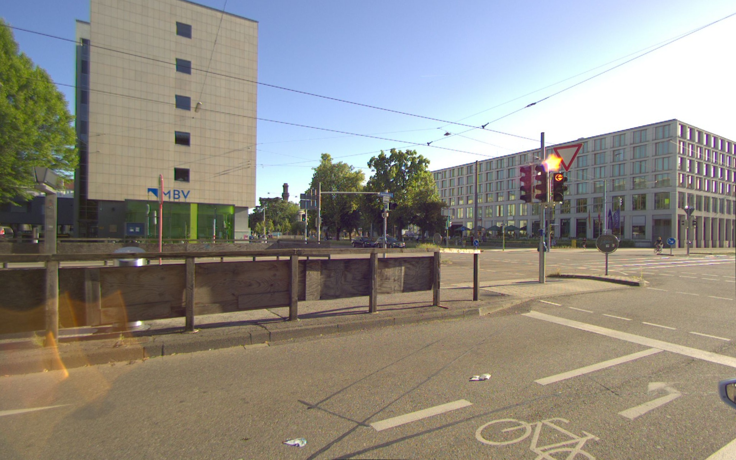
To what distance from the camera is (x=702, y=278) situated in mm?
12846

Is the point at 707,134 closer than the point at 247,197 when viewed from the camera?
No

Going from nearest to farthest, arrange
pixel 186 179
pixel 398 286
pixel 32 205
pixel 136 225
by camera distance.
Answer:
pixel 398 286, pixel 136 225, pixel 186 179, pixel 32 205

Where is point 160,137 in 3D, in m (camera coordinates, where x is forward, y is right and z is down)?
(34.85, -19.43, -8.45)

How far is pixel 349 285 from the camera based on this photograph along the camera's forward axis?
20.8ft

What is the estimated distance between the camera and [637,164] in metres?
75.0

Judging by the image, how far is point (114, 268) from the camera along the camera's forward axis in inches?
183

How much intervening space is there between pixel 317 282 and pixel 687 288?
10.6 meters

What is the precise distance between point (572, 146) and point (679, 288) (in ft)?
15.8

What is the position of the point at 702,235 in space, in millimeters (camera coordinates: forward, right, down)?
(77570, 68115, 526)

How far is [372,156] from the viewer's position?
66.8m

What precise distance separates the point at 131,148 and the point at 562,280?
119 feet

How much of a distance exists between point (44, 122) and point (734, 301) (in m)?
37.2

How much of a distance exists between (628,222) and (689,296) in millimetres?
80089

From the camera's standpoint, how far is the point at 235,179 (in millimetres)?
38187

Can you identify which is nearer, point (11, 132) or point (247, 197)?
point (11, 132)

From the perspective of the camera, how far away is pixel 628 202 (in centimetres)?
7598

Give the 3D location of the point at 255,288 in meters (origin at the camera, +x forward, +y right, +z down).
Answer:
(5.53, -1.70, 0.78)

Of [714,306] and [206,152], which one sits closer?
[714,306]

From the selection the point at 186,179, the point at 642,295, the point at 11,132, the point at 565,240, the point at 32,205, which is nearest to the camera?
the point at 642,295

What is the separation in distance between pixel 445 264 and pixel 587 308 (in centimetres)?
1023

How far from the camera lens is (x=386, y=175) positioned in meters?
63.1

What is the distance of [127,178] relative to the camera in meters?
33.6
